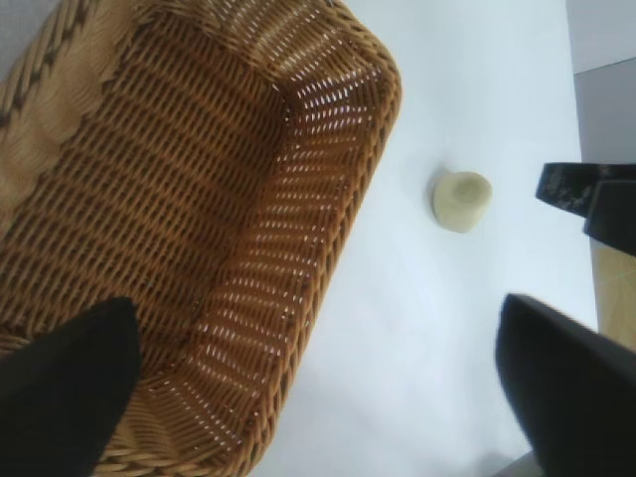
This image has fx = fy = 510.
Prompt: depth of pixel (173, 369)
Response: 32.4 cm

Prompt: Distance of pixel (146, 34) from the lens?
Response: 32.0 cm

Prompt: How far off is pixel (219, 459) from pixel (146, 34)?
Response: 25.0 cm

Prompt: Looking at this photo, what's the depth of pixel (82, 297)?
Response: 29.3 cm

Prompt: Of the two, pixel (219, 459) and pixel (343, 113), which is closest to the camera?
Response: Pixel (219, 459)

